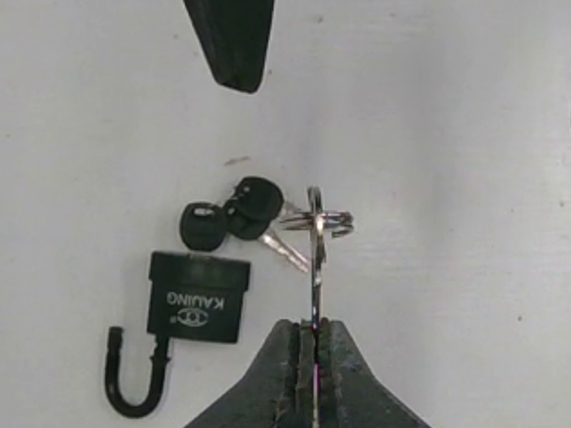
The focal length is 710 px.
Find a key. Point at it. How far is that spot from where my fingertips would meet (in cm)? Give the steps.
Where the fingertips would meet: at (316, 336), depth ≈ 14.9 cm
Key: at (203, 223), depth ≈ 40.7 cm
Forward = object depth - fingertip depth = 40.7 - 14.9 = 25.8 cm
Right of the fingertips ≈ -6.4 cm
Down from the fingertips ≈ -3.3 cm
Total distance = √(forward² + right² + down²) = √(25.8² + (-6.4)² + (-3.3)²) = 26.8 cm
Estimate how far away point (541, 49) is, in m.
0.416
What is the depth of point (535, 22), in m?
0.417
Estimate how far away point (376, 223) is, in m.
0.420
